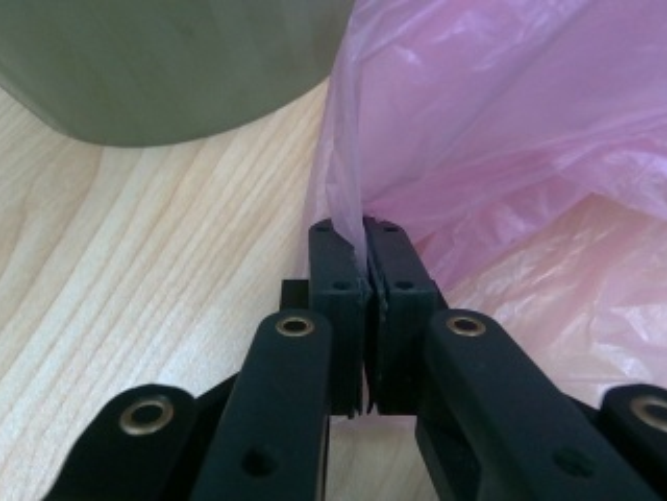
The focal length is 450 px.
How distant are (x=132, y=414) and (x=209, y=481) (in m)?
0.018

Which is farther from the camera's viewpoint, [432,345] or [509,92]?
[509,92]

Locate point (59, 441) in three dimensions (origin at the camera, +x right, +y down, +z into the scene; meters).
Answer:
(-0.069, 0.048, 0.111)

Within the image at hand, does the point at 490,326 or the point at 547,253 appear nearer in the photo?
the point at 490,326

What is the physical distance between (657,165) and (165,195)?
13.3cm

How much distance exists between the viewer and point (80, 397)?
11.5 cm

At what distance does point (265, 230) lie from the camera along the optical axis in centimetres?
12.9

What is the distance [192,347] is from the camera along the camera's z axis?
0.117 metres

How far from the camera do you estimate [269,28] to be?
0.400ft

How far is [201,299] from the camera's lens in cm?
12.3

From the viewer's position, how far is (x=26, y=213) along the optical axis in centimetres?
14.6

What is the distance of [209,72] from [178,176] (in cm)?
3.5

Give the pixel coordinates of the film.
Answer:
(355, 222)

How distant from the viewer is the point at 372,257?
9.5cm

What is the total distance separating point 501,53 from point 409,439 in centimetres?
12.6

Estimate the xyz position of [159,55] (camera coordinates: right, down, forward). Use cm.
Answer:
(-4.6, -5.1, 11.6)

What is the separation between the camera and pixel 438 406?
76 mm

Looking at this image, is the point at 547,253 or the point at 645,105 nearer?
the point at 547,253
